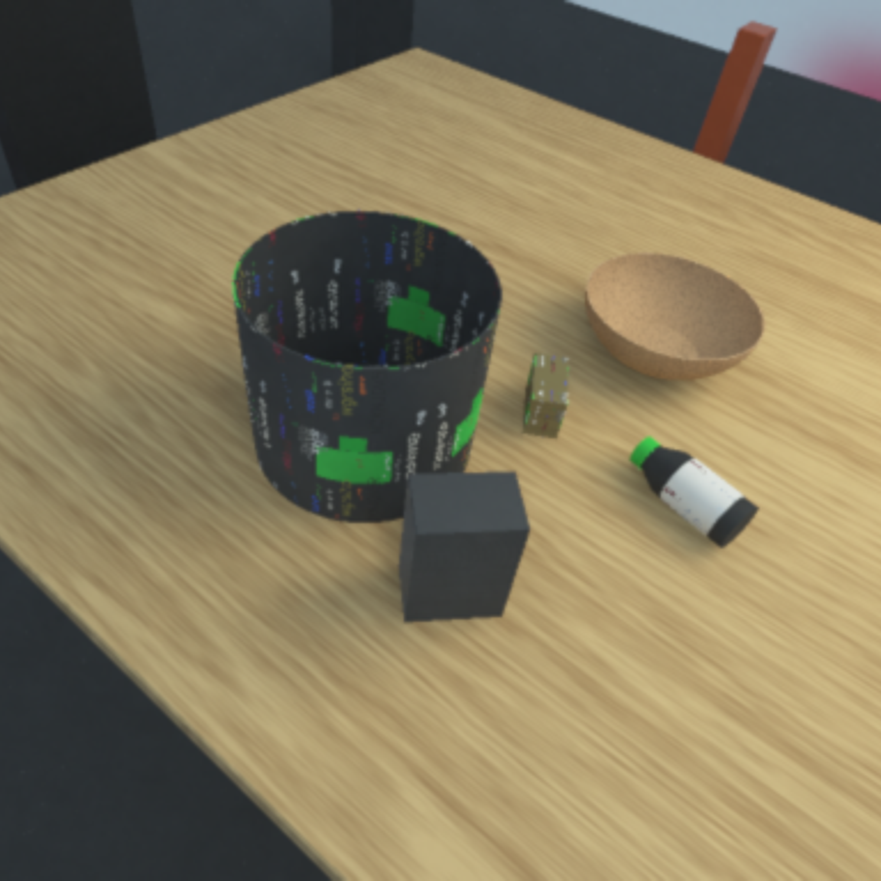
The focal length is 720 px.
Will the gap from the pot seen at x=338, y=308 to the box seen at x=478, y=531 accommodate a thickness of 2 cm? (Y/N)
Y
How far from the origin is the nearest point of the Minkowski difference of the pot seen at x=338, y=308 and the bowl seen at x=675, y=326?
16 cm
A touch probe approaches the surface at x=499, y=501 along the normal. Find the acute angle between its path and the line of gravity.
0 degrees
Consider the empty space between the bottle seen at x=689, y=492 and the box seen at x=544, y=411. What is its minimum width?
7 cm
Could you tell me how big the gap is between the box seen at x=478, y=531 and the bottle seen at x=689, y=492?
17 cm
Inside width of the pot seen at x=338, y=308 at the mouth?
21 cm
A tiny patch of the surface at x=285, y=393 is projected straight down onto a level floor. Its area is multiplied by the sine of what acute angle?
0 degrees
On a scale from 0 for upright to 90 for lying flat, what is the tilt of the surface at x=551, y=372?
90 degrees
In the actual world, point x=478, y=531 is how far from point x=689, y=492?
25 cm
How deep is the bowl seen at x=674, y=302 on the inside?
6 cm
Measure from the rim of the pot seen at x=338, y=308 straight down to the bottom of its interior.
18 cm
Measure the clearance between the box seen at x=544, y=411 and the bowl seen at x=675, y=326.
5 cm
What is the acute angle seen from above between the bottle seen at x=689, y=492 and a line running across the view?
51 degrees
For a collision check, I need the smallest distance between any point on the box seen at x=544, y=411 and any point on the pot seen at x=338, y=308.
5 cm
